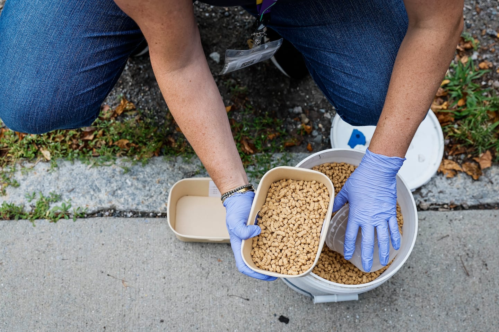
### Wider than 26 centimeters? I mean the square tan container located at <261, 201>.
no

### Can the hand, opened 30 centimeters, get around the purple nitrile glove located at <371, 207>?
yes

### Which one's nearer, the white bucket lid or the purple nitrile glove located at <371, 207>?
the purple nitrile glove

### how long is the square tan container located at <261, 201> actually, not in the image
20.2 centimeters

